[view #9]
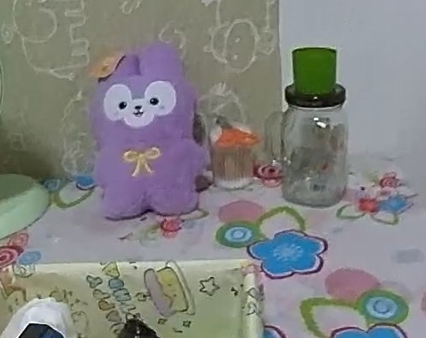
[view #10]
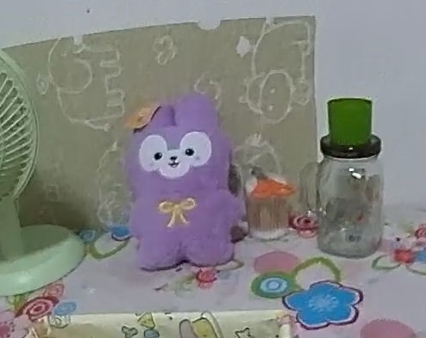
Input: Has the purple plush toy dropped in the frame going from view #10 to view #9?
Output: No.
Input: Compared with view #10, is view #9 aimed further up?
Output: No.
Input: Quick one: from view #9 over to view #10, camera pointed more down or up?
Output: Up.
